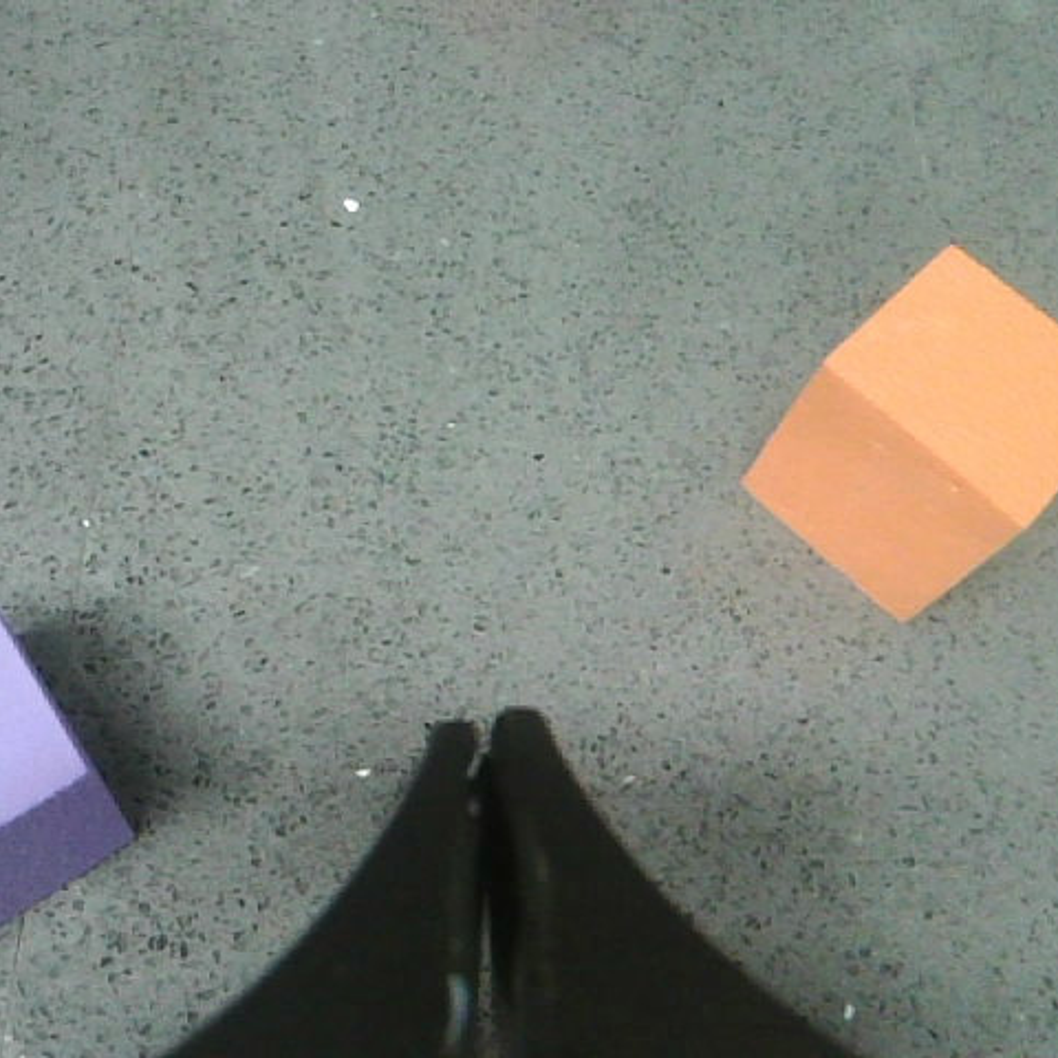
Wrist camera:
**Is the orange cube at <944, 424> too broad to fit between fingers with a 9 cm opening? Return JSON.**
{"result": false}

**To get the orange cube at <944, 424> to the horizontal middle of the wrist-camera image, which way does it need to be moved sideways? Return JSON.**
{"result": "left"}

